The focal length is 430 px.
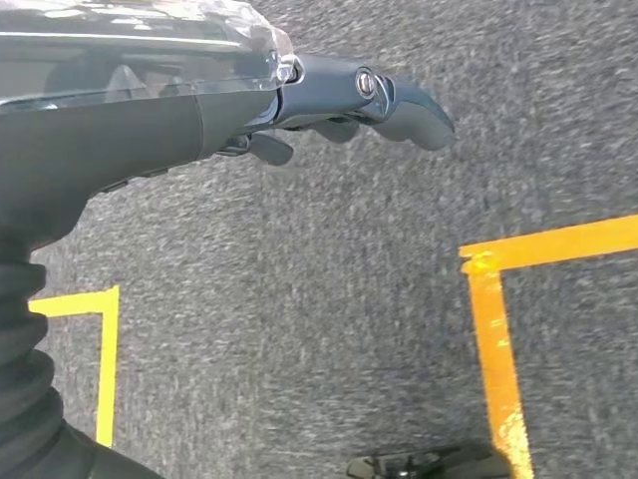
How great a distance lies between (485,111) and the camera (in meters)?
0.296

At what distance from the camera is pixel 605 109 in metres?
0.264

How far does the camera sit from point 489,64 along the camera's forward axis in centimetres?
29.5

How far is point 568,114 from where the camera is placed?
274mm

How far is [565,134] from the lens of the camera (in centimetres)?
27.4

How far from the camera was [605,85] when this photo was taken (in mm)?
264

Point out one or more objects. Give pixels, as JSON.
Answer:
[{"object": "grey speckled carpet", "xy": [316, 299]}]

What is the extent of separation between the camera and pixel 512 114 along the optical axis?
29.0cm
